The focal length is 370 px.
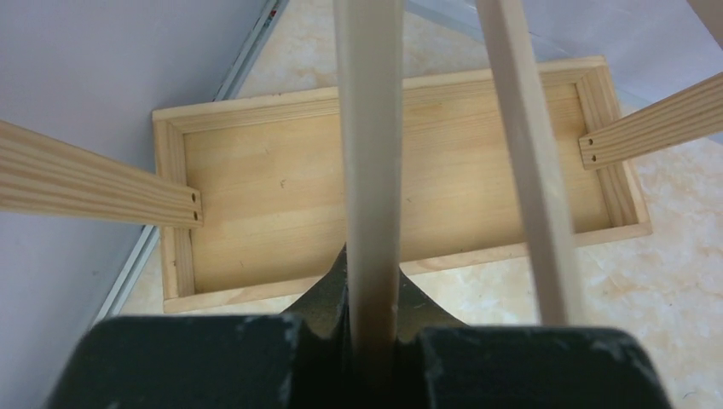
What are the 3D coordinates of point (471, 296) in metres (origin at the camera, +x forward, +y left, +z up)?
(0.463, -0.131, -0.116)

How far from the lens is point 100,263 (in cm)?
44.5

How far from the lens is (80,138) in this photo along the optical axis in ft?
1.138

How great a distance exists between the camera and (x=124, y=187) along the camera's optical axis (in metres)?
0.302

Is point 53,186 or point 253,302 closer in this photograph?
point 53,186

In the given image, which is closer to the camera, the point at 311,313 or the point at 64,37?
the point at 311,313

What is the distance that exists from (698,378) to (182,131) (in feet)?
2.356

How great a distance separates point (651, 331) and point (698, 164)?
0.800 ft

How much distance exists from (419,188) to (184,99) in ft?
1.062

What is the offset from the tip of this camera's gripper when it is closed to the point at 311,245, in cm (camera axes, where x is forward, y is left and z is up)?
(31.1, 7.0, -3.2)

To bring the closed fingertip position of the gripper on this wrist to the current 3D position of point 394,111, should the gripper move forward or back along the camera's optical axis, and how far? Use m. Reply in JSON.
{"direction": "back", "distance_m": 0.094}

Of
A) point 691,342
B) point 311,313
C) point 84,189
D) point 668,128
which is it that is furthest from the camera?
point 691,342

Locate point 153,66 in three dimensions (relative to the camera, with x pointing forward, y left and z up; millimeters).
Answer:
(395, 232, 149)

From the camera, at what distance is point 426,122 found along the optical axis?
493 mm

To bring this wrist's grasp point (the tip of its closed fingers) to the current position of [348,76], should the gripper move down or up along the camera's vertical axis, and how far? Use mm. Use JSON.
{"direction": "up", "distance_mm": 38}

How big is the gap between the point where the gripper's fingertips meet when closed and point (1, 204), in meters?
0.202

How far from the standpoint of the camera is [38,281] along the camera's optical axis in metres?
0.369

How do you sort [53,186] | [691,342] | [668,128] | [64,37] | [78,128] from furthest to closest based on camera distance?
1. [691,342]
2. [668,128]
3. [78,128]
4. [64,37]
5. [53,186]

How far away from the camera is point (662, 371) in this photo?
1.498 ft

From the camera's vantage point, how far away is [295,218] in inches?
18.30

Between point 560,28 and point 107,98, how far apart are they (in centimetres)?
54.6

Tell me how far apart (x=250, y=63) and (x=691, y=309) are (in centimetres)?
67.2

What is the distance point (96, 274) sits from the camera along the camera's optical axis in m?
0.445

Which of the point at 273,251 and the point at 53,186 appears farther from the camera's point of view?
the point at 273,251

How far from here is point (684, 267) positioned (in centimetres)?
48.1

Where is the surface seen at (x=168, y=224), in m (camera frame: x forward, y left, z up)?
(0.363, 0.198, -0.020)

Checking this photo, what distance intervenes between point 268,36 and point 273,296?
0.357 metres
